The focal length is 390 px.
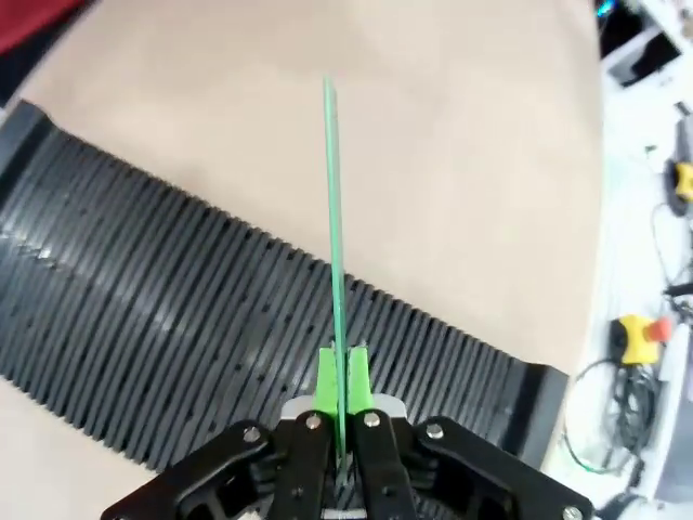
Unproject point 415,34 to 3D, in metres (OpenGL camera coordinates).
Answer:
(0.075, 0.250, -0.369)

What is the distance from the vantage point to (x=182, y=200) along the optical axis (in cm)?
24.6

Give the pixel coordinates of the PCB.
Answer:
[334, 228]

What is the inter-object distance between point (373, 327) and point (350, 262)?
55 mm

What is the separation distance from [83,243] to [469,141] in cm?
34.0

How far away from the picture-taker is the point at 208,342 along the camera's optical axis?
234 millimetres

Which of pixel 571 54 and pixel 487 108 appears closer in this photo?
pixel 487 108

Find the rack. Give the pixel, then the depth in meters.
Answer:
[161, 315], 0.227 meters

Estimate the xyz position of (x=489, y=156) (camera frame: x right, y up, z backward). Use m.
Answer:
(0.142, 0.108, -0.360)

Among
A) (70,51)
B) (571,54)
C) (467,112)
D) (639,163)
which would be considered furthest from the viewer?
(639,163)

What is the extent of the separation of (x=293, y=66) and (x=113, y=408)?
1.003 ft

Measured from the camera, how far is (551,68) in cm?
43.6

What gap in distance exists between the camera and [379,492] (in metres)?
0.076

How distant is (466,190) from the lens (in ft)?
1.120

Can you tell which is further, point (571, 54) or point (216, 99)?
point (571, 54)

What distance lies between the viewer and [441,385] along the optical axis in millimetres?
271

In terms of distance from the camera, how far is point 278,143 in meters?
0.296

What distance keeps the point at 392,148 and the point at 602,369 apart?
52.9 cm

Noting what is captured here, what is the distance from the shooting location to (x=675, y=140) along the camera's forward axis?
649 millimetres
